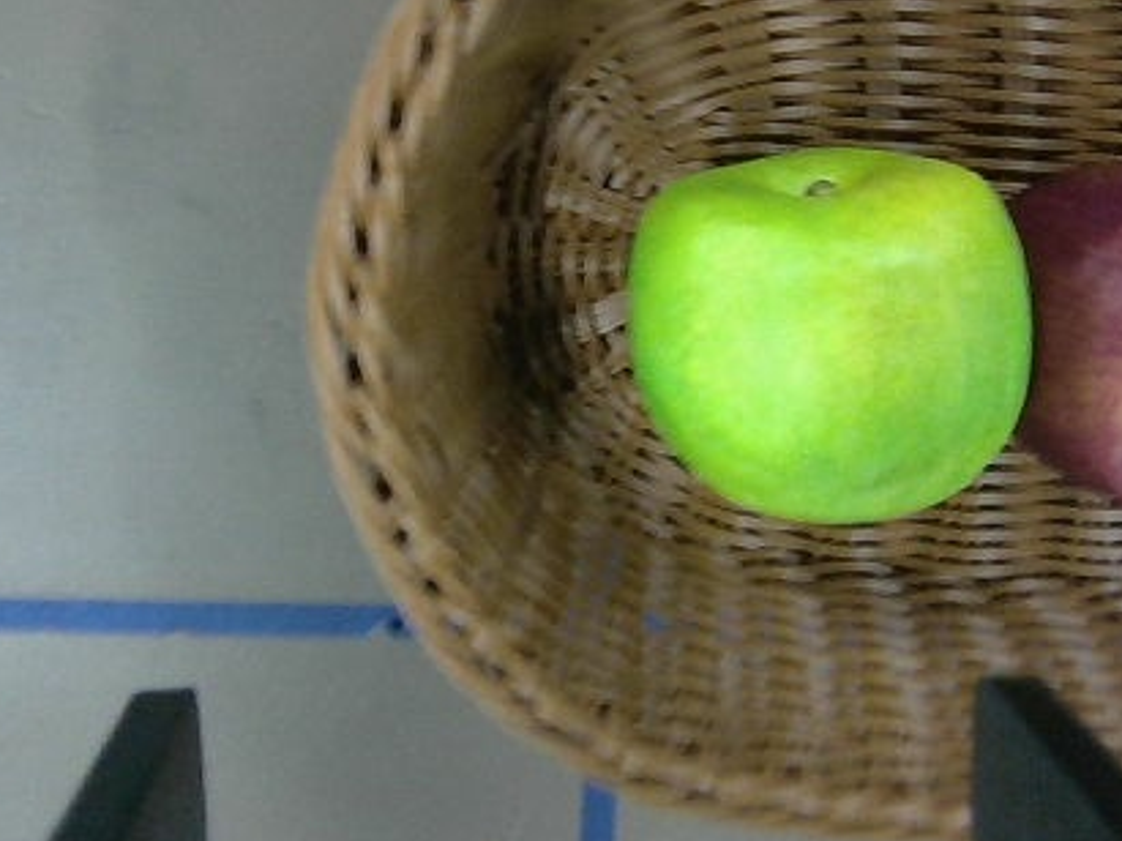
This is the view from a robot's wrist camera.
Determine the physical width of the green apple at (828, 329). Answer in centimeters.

Around 7.7 centimeters.

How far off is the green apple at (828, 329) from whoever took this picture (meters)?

Around 0.234 meters.

